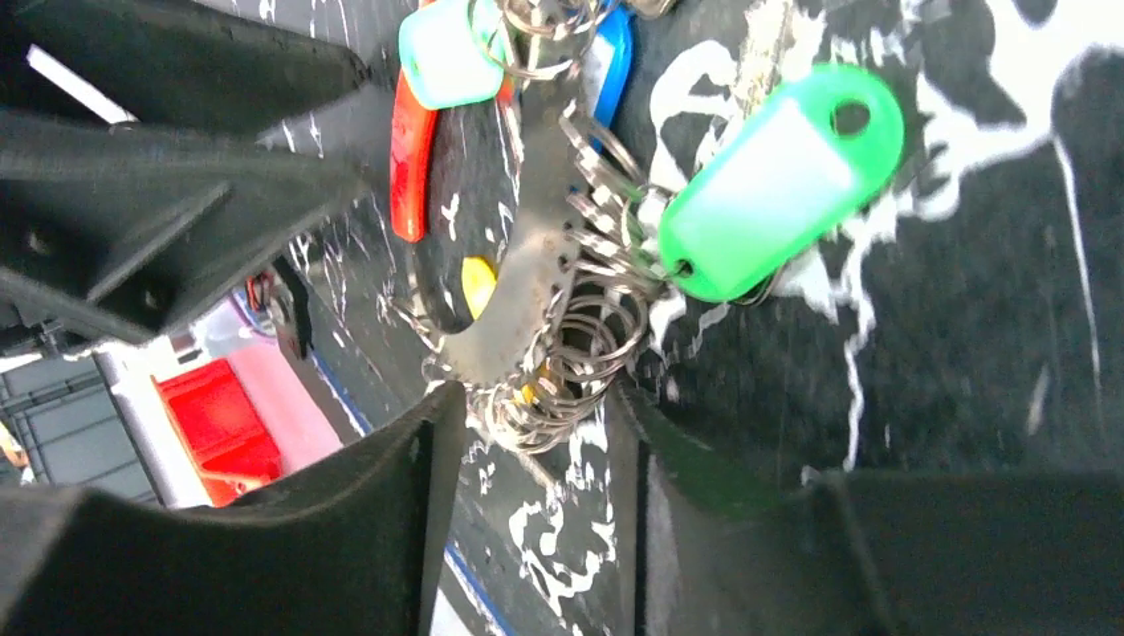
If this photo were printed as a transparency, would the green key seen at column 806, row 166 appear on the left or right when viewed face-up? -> Right.
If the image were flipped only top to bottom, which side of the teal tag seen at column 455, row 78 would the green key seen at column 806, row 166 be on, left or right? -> Right.
